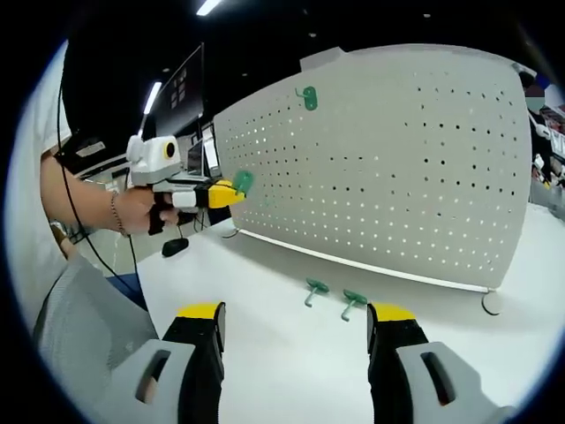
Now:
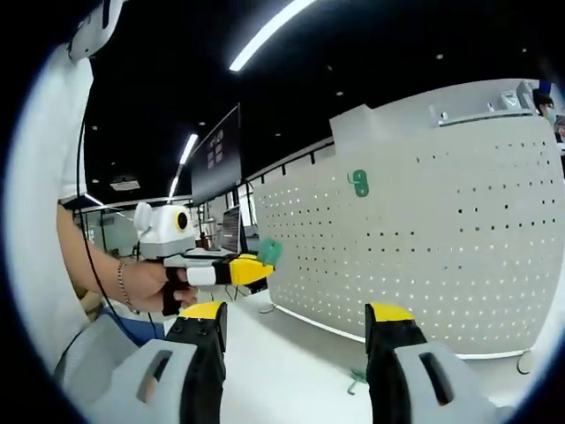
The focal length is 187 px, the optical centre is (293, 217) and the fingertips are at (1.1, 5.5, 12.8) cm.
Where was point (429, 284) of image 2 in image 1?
[393, 212]
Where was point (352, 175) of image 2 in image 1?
[302, 91]
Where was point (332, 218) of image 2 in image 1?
[291, 144]
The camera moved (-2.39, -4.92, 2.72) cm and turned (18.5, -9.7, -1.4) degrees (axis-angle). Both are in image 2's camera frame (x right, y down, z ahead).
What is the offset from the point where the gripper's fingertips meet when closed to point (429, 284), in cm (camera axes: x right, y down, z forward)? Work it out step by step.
Same point in image 1: (393, 212)
Lens distortion: too large to triangulate
Estimated depth ≈ 21.3 cm
Right of the camera ≈ 20.5 cm
Down from the camera ≈ 10.2 cm
From the fingertips = (right, down, depth) − fingertips = (20.5, 10.2, 21.3) − (1.1, 5.5, 12.8) = (19.4, 4.7, 8.5) cm
Between the fingers? no
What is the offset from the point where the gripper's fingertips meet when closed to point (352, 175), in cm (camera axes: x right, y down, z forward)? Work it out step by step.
Same point in image 1: (302, 91)
Lens distortion: too large to triangulate
Estimated depth ≈ 30.1 cm
Right of the camera ≈ 10.1 cm
Down from the camera ≈ -7.1 cm
From the fingertips = (right, down, depth) − fingertips = (10.1, -7.1, 30.1) − (1.1, 5.5, 12.8) = (9.0, -12.6, 17.3) cm
Between the fingers? no
